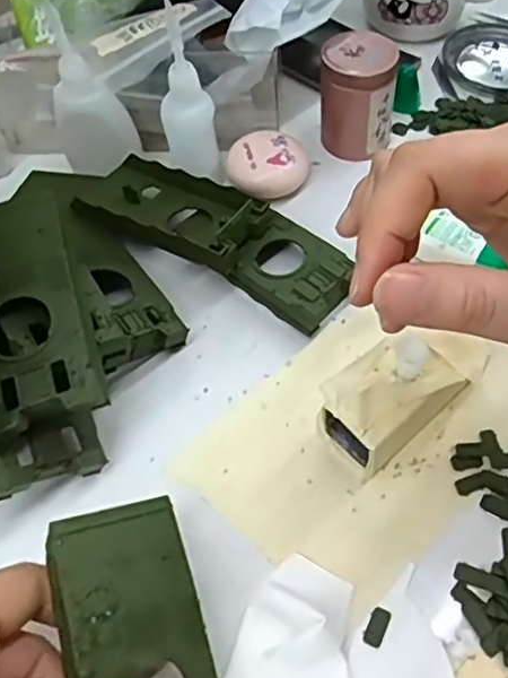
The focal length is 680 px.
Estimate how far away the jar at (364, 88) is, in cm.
41.7
